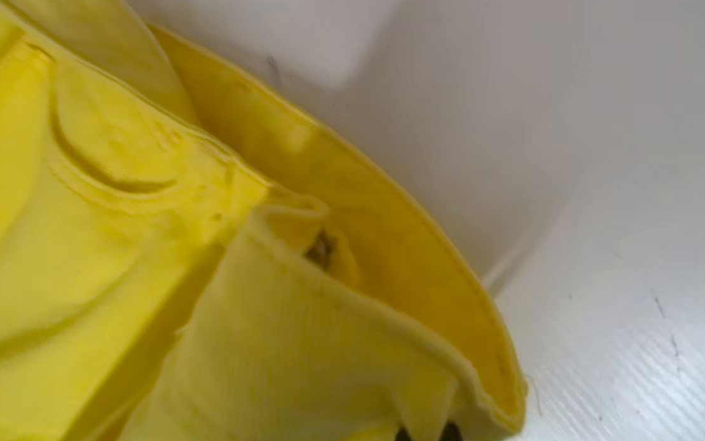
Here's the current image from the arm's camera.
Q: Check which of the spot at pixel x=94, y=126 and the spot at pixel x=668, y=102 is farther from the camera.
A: The spot at pixel x=94, y=126.
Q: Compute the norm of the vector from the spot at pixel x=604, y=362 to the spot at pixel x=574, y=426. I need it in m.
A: 0.025 m.
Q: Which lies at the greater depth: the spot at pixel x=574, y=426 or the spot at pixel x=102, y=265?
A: The spot at pixel x=102, y=265.
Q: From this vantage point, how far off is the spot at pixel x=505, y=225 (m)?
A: 0.152 m.
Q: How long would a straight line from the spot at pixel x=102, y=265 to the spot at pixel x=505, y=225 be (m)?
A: 0.163 m.
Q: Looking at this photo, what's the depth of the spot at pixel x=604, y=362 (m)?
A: 0.139 m.
